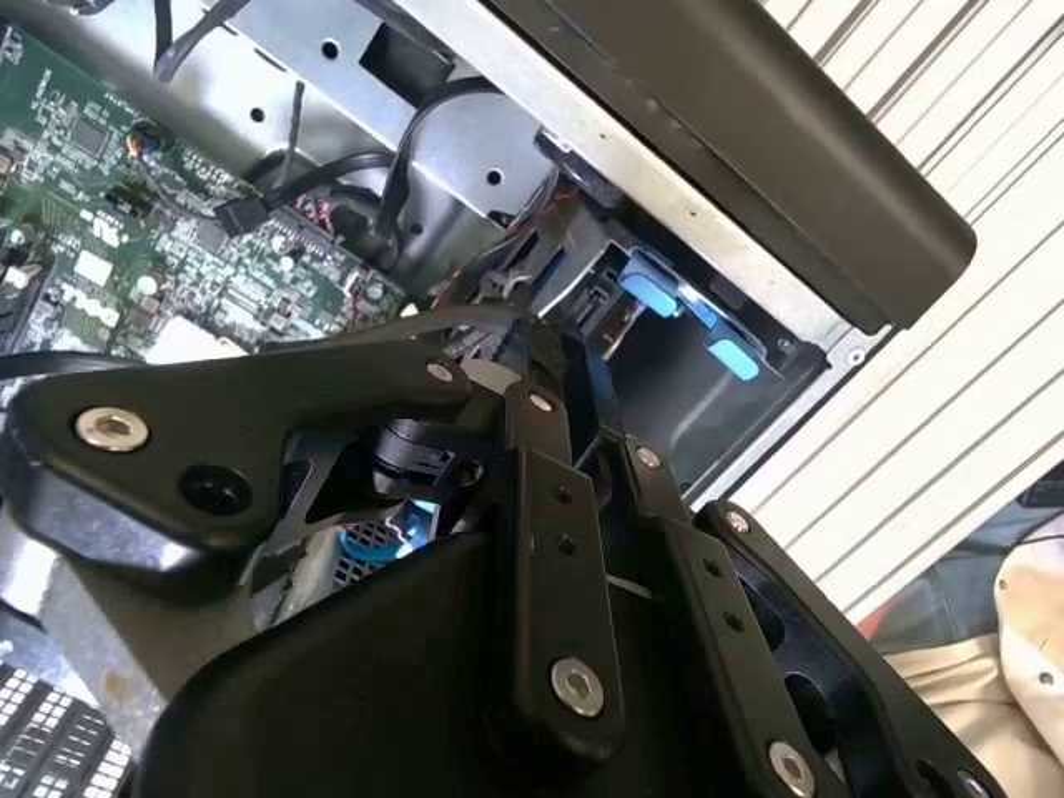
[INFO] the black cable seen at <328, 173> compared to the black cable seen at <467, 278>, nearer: the black cable seen at <467, 278>
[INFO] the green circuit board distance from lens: 0.292 m
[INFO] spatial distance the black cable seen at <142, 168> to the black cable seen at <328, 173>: 0.074 m
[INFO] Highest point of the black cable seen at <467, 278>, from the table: 0.097 m
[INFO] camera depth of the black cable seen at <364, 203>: 0.286 m
